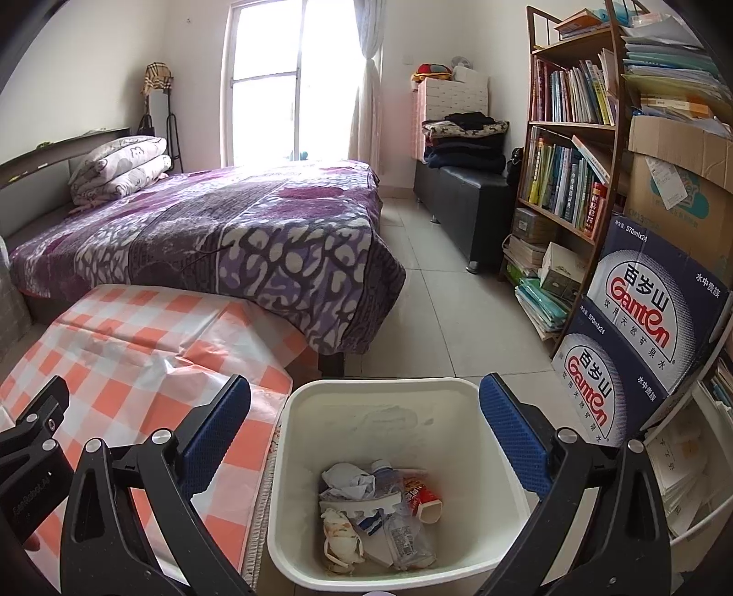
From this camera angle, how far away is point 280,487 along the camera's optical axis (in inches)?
7.63

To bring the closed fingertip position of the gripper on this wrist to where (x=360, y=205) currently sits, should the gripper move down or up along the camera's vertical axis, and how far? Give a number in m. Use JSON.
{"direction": "up", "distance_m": 0.257}

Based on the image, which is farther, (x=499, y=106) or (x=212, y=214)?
(x=499, y=106)

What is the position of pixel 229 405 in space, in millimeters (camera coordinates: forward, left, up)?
(85, 48, -37)

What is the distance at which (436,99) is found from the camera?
1487mm

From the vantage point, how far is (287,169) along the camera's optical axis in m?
1.218

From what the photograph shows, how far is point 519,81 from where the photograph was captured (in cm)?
105.0

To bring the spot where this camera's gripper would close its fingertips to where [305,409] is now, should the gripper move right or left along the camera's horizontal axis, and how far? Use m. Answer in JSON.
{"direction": "left", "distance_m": 0.069}

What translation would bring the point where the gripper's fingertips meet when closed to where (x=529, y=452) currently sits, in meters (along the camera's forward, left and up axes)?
(-0.065, -0.047, -0.009)

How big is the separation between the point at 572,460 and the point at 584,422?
70.6 cm

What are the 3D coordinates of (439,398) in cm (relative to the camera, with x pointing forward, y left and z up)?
(31.8, -8.8, -11.9)

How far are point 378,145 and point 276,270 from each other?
2006 millimetres

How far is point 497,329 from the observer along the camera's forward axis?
0.827m

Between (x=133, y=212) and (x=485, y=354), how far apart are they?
3.955 feet

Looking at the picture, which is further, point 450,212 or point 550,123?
point 450,212

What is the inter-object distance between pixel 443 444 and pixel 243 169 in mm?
1621

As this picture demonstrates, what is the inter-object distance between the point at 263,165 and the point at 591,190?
5.526 feet

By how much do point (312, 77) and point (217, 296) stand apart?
2.395 m

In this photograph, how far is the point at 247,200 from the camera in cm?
65.4

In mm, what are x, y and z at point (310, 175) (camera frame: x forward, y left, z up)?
(1020, 221, 487)

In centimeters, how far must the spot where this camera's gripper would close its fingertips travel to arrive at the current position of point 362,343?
41.7

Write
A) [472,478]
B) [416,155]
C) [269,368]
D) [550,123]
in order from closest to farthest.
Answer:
[472,478], [269,368], [550,123], [416,155]

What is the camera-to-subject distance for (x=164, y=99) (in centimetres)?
163.5

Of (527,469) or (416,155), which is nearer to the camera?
(527,469)

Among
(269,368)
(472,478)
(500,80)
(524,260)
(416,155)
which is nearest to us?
(472,478)

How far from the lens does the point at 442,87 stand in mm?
1436

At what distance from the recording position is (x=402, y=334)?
0.798 metres
